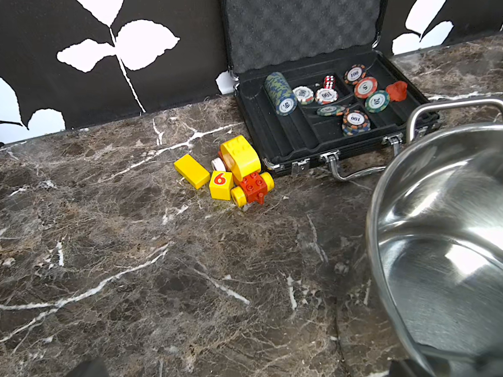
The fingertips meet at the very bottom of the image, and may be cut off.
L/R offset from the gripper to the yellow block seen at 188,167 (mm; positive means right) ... -91
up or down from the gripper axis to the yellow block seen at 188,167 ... down
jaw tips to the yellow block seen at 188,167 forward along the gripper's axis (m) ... 0.376
